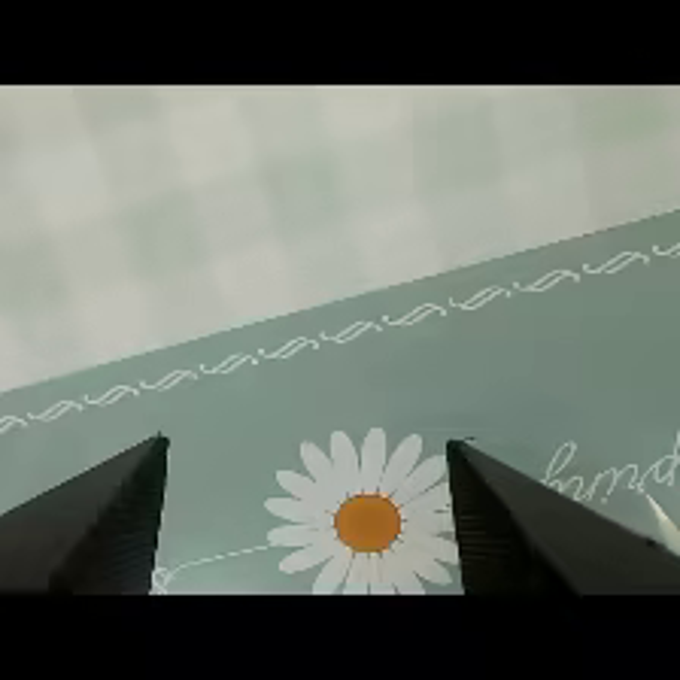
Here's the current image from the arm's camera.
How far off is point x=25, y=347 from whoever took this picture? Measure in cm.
40.8 cm
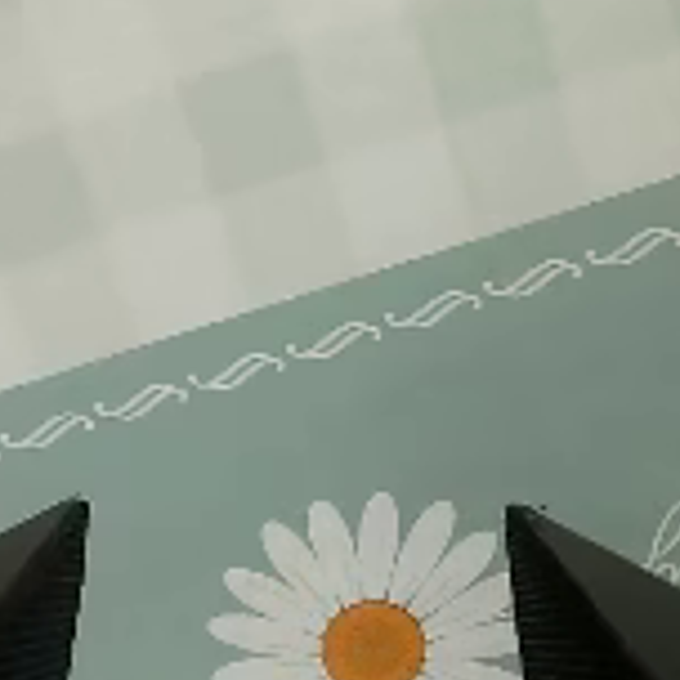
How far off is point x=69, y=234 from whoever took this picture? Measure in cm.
35.7 cm
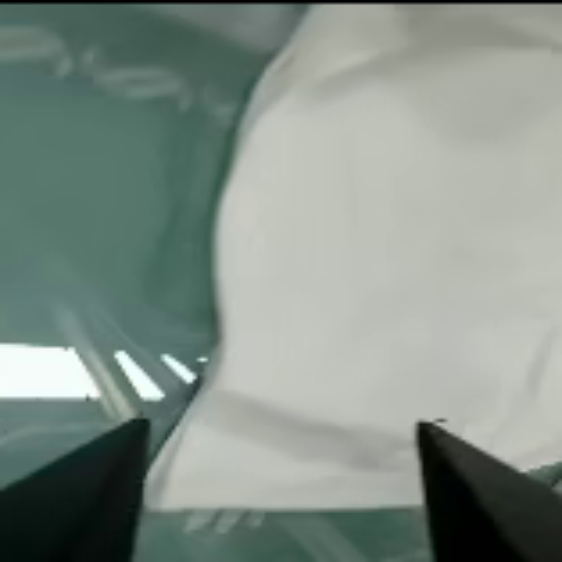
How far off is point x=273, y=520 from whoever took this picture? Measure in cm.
37.4 cm
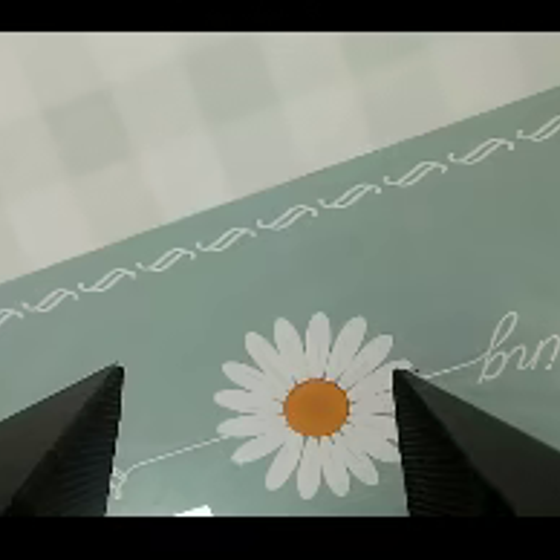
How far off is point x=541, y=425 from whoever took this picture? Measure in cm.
40.7 cm
